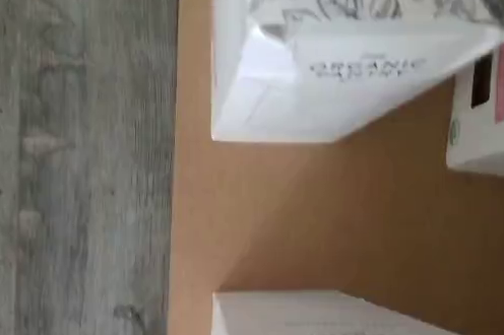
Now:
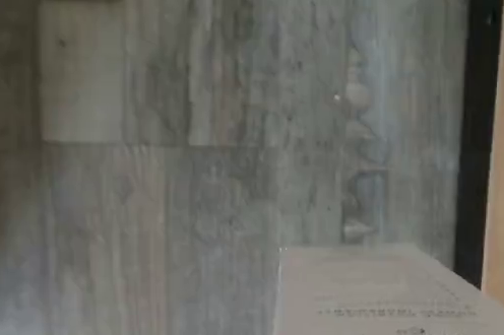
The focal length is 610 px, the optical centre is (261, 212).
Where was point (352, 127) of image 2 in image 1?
[31, 3]
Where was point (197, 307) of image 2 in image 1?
out of view
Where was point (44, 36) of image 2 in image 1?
out of view
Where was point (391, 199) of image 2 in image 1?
[90, 102]
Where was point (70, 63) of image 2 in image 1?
out of view
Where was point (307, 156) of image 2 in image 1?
out of view
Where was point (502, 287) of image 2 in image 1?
[199, 190]
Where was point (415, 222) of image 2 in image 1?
[124, 134]
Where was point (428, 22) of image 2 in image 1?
out of view
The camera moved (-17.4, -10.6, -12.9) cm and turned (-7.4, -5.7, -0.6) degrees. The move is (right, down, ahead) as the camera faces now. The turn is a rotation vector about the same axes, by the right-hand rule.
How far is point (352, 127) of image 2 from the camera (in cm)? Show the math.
Match in image 1: (31, 3)
Lens distortion: small
Without the rotation = (31, 3) rotated by (7.4, 5.7, 0.6) degrees = (90, -83)
Disparity in x = 90 - 352 = -262 px
Pixels from centre = 90 - 261 = -171 px
Depth = (focal length * move right - pixels from centre * move ahead) / disparity = (610 * (-17.4) - (-171) * (-12.9)) / (-262) = (-10614 - 2205.9) / (-262) = -12819.9 / (-262) = 48.9 cm
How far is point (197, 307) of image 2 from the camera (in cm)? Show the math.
Match in image 1: out of view, so can't triangulate
Depth ~ 50.4 cm
